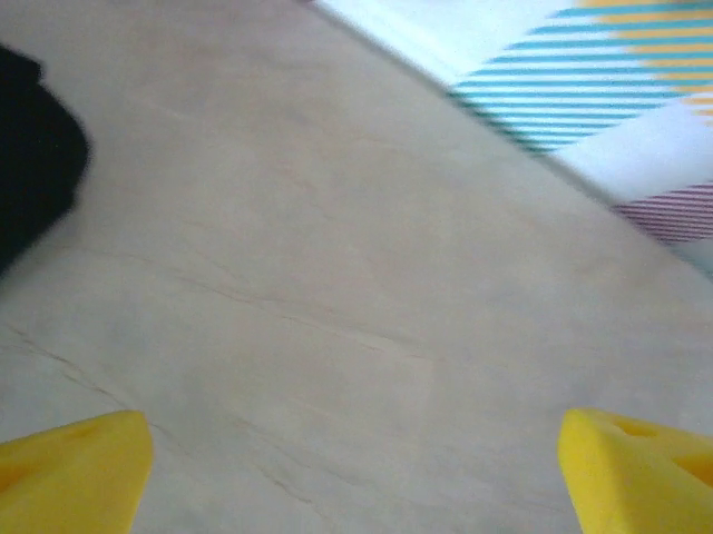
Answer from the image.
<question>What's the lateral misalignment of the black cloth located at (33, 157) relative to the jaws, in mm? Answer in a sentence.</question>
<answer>The left/right gap between the gripper fingers and the black cloth located at (33, 157) measures 91 millimeters to the left.</answer>
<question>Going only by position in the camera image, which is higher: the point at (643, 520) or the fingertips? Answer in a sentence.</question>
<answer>In the camera image, the fingertips appear higher than the point at (643, 520).</answer>
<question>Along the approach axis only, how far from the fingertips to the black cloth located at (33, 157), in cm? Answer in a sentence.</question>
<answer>Only counting the approach direction, the black cloth located at (33, 157) is forward of the fingertip plane by 5.7 centimeters.</answer>
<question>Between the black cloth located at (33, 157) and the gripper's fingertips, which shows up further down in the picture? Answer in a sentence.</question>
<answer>In the picture, the gripper's fingertips appear further down.</answer>
